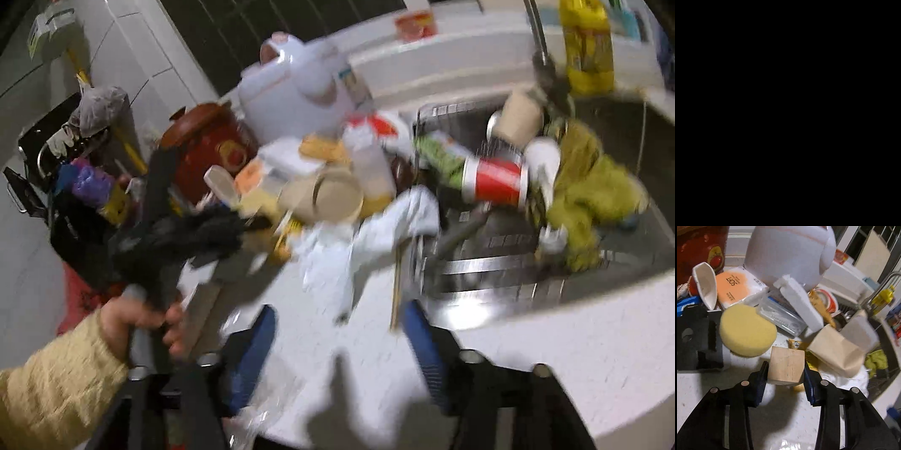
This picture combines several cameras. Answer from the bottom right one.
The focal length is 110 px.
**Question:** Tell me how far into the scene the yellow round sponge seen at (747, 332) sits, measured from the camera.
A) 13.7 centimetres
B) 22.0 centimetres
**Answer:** A

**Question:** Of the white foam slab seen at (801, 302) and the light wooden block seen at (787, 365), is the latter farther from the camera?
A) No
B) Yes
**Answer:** A

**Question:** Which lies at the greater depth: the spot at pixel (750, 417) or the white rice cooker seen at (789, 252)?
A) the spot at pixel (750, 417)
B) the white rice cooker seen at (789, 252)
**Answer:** B

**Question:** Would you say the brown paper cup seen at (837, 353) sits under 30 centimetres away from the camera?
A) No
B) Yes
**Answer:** B

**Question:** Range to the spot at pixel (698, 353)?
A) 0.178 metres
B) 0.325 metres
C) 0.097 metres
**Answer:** C

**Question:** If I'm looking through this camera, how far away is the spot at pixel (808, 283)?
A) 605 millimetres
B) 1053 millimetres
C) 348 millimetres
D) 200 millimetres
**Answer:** D

